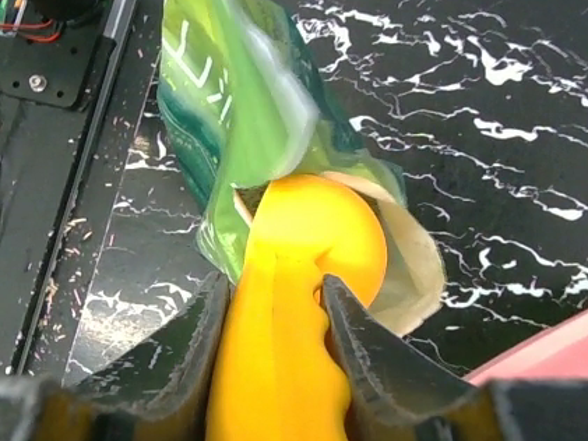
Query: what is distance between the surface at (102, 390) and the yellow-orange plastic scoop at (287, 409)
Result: About 2.8 centimetres
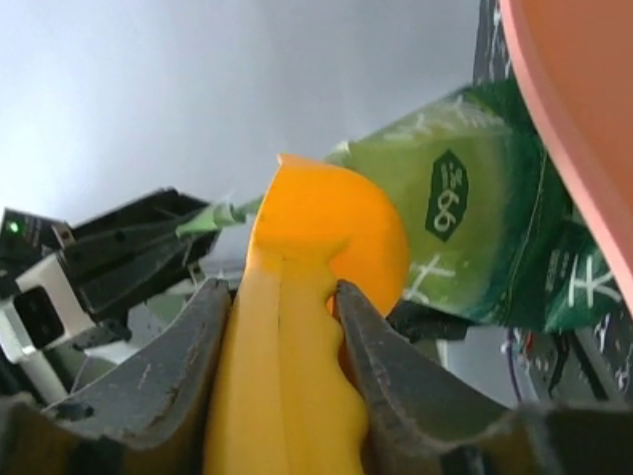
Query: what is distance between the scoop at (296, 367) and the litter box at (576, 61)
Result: About 16.2 centimetres
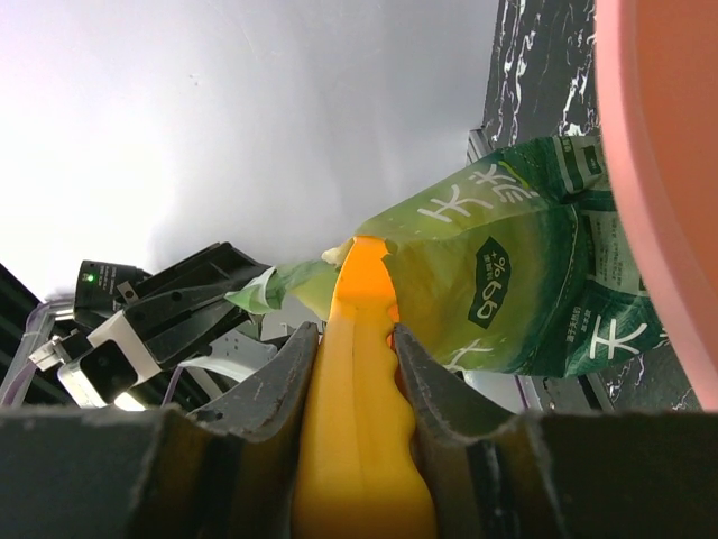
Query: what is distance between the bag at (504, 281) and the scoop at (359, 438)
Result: About 16.4 centimetres
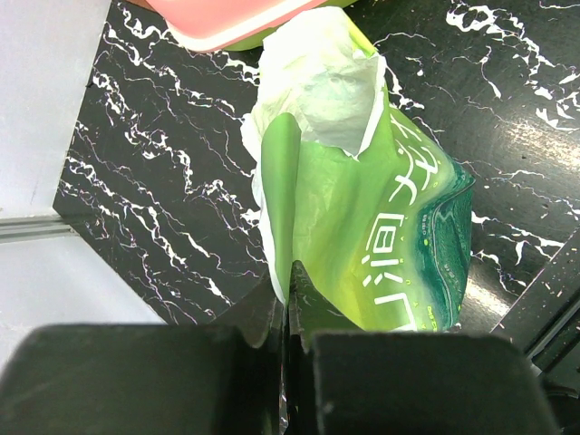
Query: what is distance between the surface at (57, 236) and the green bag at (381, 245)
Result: About 69.0 centimetres
